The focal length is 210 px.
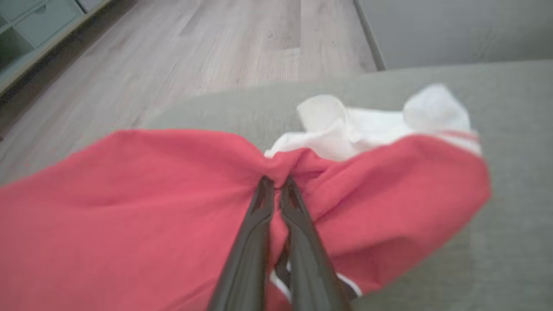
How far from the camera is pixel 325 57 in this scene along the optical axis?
907 mm

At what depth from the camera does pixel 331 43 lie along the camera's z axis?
966 mm

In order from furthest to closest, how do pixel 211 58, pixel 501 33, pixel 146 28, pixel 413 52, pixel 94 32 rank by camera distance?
1. pixel 94 32
2. pixel 146 28
3. pixel 211 58
4. pixel 413 52
5. pixel 501 33

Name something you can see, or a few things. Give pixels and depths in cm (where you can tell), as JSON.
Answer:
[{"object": "wood floor", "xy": [216, 42], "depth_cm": 117.3}, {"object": "red garment", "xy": [151, 194]}]

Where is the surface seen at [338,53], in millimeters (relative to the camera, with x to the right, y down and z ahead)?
(268, -483, 905)

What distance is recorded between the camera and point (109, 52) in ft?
4.625

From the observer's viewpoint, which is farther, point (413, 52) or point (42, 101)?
point (42, 101)

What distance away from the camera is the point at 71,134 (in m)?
0.902

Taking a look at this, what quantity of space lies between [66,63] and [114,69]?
65.5cm

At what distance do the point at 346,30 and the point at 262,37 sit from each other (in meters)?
0.432

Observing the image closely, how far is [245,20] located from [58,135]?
46.41 inches

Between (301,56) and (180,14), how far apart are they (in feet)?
4.198

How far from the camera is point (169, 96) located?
93.6cm

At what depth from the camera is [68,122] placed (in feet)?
3.172

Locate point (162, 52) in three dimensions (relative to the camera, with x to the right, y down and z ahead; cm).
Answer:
(-68.1, -67.4, 123.5)

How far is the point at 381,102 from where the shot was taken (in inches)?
7.64

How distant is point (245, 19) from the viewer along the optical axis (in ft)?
4.286

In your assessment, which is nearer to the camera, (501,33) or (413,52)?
(501,33)
